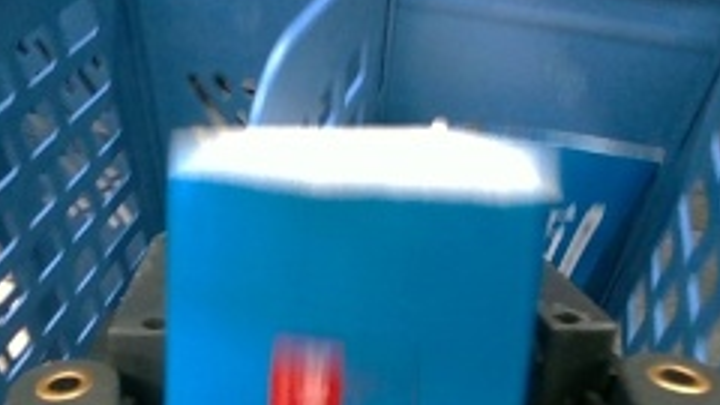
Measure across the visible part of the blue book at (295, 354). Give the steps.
Physical size ≈ 3.7 cm
Opposite edges: (169, 354), (529, 354)
Apparent size = 529 - 169 = 360 px
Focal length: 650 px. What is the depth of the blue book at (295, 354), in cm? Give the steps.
Distance from the camera = focal length · physical size / apparent size = 650 · 3.7 / 360 = 6.7 cm
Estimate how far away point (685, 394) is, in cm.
6.7
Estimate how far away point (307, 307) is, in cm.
6.8
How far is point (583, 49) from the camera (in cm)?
16.1
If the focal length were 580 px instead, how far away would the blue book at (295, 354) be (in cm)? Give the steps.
Distance from the camera = focal length · physical size / apparent size = 580 · 3.7 / 360 = 6.0 cm
